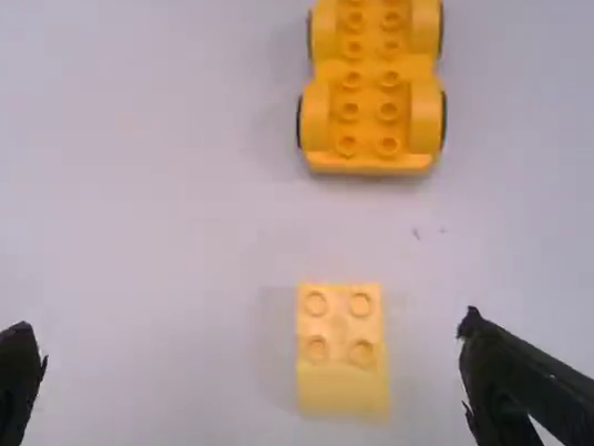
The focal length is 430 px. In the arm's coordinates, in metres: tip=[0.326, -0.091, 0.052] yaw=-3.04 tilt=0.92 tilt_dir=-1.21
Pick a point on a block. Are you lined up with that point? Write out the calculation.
Block: at (341, 351)
Going straight down, the gripper lands at: (314, 357)
Gap right in the picture ≈ 0.010 m
Gap up in the picture ≈ 0.002 m
Picture right, in the arm's axes = (cos(yaw), sin(yaw)) = (cos(-3.04), sin(-3.04)) = (-0.995, -0.101)
Picture up, in the arm's axes = (-sin(yaw), cos(yaw)) = (0.101, -0.995)
Move = gap right * picture right + gap up * picture up = 0.010 * (-0.995, -0.101) + 0.002 * (0.101, -0.995) = (-0.010, -0.003) m
Goal = tip + move = (0.326, -0.091) + (-0.010, -0.003) = (0.316, -0.094) m
Length of the move = sqrt((-0.010)^2 + (-0.003)^2) = 0.010 m
Lined up (within 0.02 m)? 0.010 < 0.02, so yes
